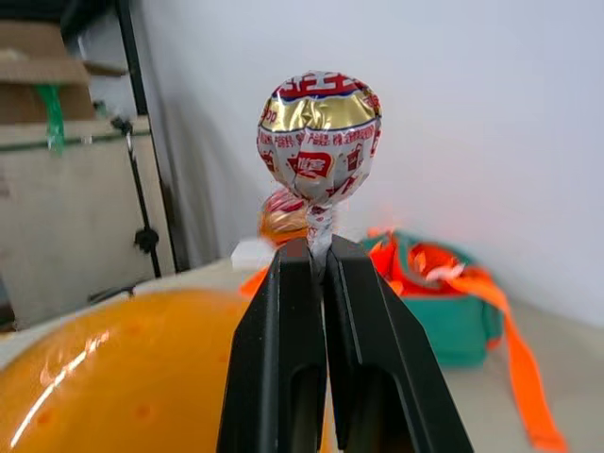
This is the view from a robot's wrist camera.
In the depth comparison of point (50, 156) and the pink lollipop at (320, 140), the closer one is the pink lollipop at (320, 140).
